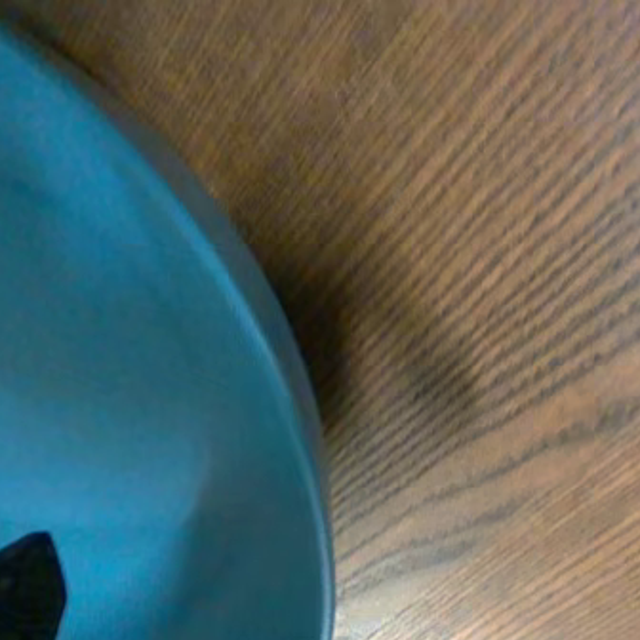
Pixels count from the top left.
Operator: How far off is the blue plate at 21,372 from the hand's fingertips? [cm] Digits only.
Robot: 10
